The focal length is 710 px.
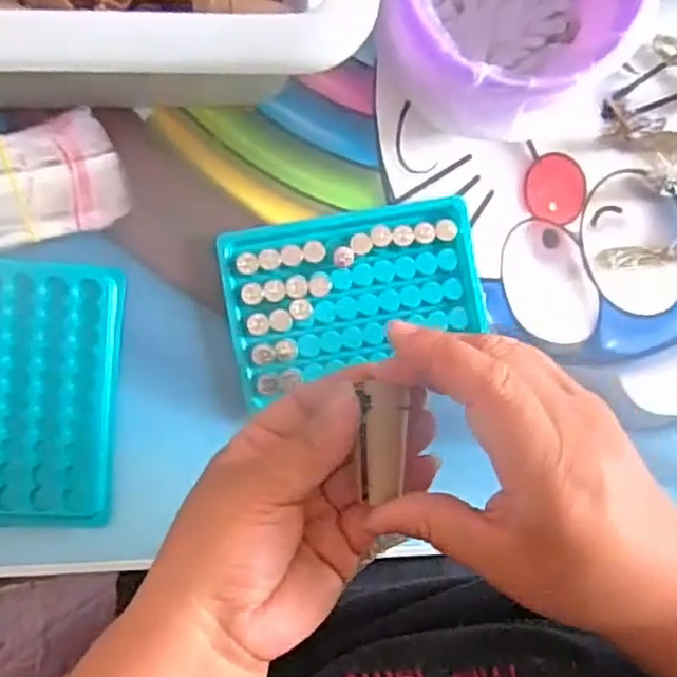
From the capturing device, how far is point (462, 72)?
30.4 centimetres

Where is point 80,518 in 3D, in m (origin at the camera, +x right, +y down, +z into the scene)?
(-0.129, 0.091, 0.350)

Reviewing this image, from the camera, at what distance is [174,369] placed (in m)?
0.373

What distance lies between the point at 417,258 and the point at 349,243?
38 mm

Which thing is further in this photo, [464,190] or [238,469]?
[464,190]

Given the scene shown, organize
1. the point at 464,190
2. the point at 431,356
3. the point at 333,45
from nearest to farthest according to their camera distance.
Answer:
the point at 431,356
the point at 333,45
the point at 464,190

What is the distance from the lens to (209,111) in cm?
38.0

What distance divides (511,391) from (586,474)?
39 millimetres

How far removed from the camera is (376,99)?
1.269 feet

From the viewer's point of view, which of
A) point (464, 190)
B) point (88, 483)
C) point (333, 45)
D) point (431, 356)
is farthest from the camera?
point (464, 190)

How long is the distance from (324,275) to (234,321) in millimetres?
52

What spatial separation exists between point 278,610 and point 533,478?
0.368 feet

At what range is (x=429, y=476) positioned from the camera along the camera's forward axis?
0.978ft

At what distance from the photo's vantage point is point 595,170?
1.300ft

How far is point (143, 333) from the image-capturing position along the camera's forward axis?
37.1 centimetres

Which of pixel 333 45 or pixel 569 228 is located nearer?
pixel 333 45

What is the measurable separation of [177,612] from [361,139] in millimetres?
255

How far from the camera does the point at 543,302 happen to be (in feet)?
1.275

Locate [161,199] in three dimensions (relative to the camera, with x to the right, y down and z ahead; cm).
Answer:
(-9.1, -7.0, 37.5)

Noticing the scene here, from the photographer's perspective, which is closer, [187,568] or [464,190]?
[187,568]

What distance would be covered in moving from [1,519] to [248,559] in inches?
6.35

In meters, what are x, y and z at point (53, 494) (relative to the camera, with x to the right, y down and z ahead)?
(-0.141, 0.078, 0.348)

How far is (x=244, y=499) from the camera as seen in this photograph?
0.266 m
